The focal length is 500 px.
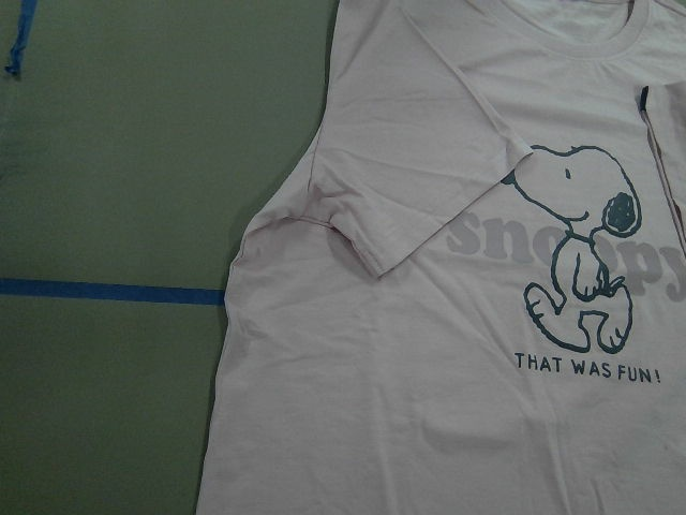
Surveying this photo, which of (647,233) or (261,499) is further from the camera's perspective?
(647,233)

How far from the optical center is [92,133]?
341 mm

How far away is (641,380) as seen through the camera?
356mm

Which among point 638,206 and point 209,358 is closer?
point 209,358

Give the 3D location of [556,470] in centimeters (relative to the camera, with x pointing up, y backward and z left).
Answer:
(-13.7, -32.5, -14.0)

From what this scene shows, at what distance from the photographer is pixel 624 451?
338 mm

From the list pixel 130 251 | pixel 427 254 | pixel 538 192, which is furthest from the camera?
pixel 538 192

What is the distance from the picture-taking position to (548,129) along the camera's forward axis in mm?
412

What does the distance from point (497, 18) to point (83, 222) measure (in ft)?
1.237

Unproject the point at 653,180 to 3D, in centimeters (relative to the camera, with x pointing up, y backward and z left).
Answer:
(6.7, -41.5, -25.9)

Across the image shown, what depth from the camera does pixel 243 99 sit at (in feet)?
1.216

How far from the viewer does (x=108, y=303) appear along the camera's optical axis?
0.309 m

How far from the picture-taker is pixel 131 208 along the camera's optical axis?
330 mm

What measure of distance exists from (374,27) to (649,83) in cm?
25.6

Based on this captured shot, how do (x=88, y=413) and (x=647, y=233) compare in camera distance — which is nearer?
(x=88, y=413)

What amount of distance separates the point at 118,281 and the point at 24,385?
0.078 meters

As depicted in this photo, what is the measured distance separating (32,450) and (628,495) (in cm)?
37.1

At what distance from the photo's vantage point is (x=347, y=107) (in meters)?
0.384

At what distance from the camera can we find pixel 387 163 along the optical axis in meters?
0.375

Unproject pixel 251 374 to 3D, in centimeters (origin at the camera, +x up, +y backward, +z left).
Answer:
(-7.1, -30.8, 5.7)

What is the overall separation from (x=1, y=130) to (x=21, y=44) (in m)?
0.070

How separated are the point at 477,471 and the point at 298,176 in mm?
229

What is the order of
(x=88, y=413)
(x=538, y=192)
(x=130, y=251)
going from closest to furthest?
(x=88, y=413) → (x=130, y=251) → (x=538, y=192)
